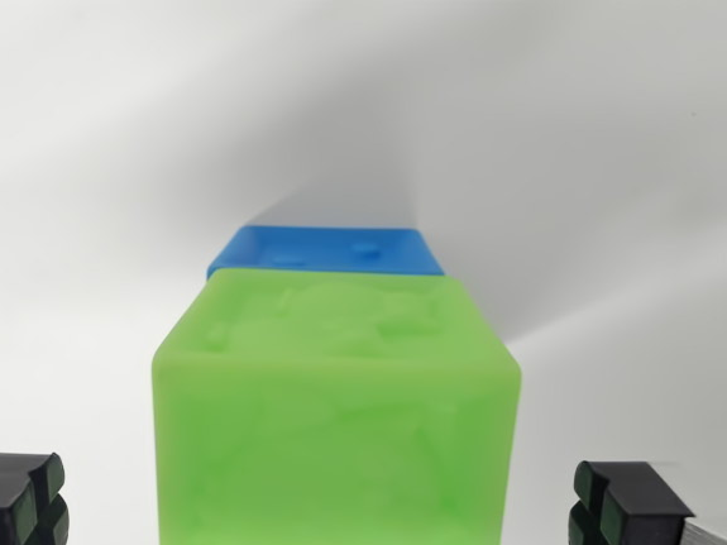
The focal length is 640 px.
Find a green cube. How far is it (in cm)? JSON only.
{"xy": [335, 410], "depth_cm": 9.6}
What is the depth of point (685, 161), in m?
0.19
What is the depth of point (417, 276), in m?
0.14
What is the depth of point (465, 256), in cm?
19.6
